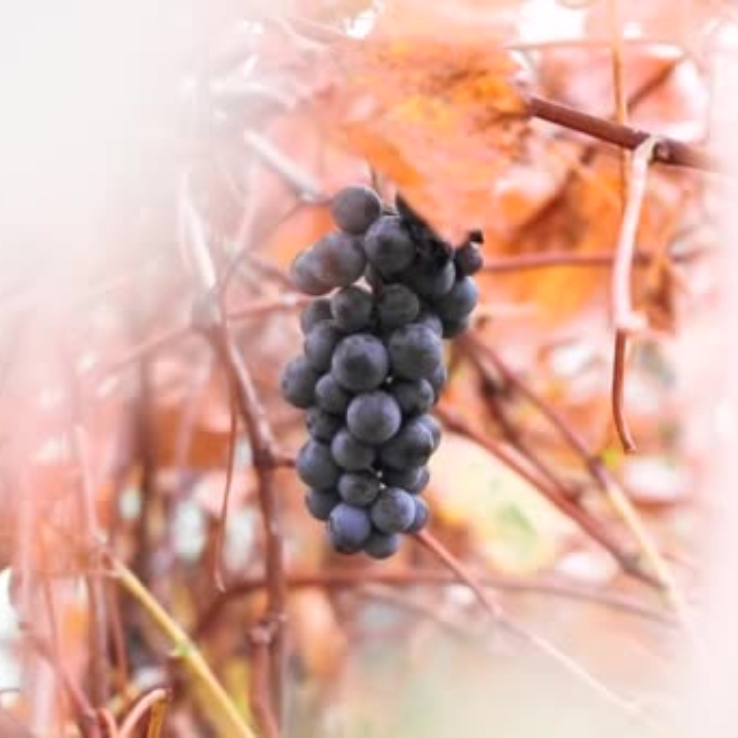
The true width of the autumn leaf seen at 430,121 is 8.1 centimetres.
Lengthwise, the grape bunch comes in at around 13.3 centimetres.
